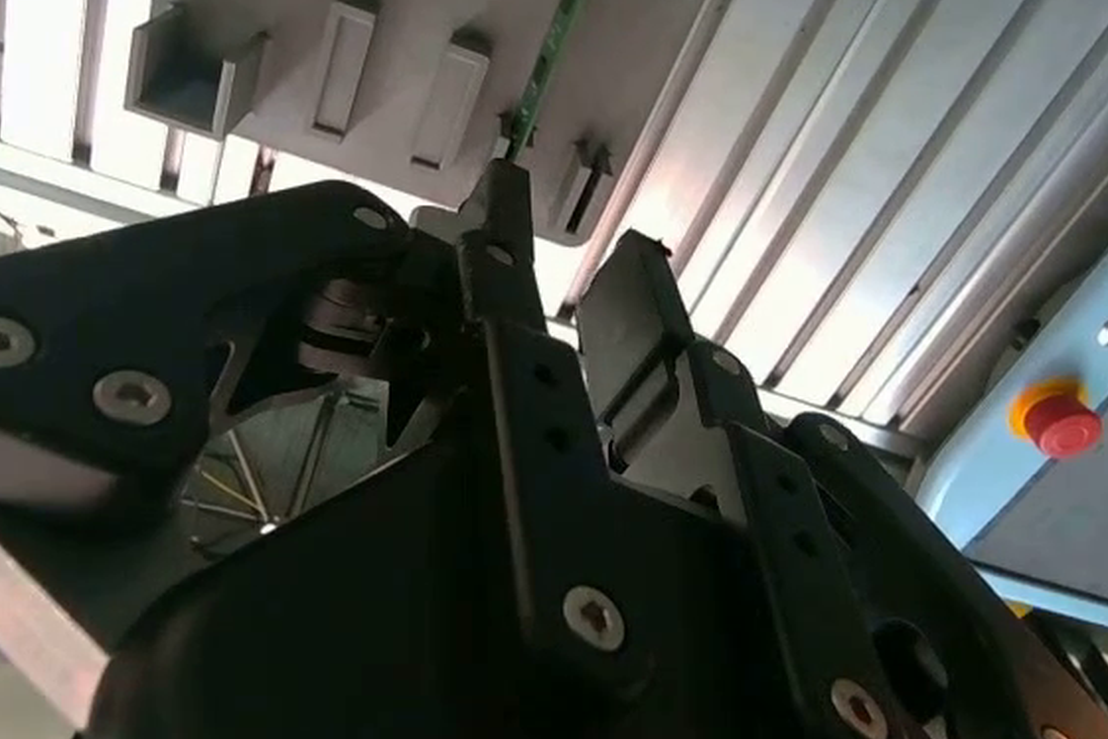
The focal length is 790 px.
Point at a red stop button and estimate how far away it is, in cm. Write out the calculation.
Pixel: (1061, 423)
Opposite edges: (1049, 396), (1078, 452)
Size in pixels = sqrt((1078 - 1049)^2 + (452 - 396)^2) = 63 px
Actual size: about 2.8 cm
Distance from the camera = focal length * actual size / size in pixels = 790 * 2.8 / 63 = 35.1 cm
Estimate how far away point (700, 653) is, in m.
0.075
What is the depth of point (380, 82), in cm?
32.6
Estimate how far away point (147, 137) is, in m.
0.348
